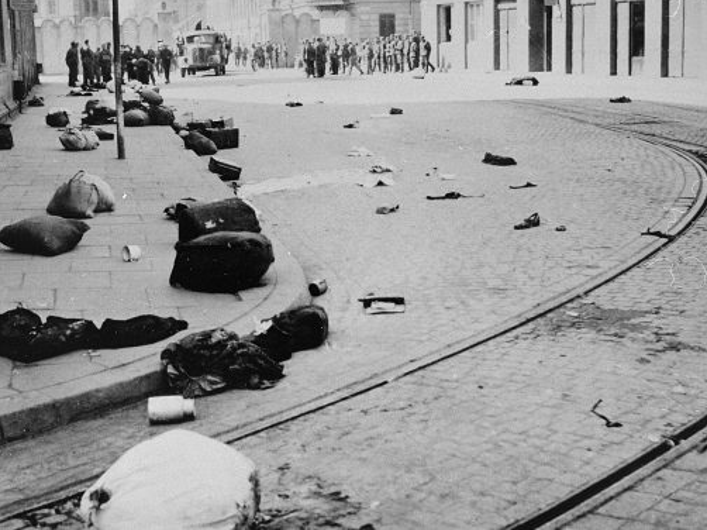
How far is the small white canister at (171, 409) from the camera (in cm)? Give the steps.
Edges: (146, 411), (195, 408)
True size ≈ 22.6 cm
Size in pixels = √((195 - 146)² + (411 - 408)²) = 49 px
Focal length ≈ 1030 px
Distance from the camera = focal length · true size / size in pixels = 1030 · 22.6 / 49 = 475.1 cm
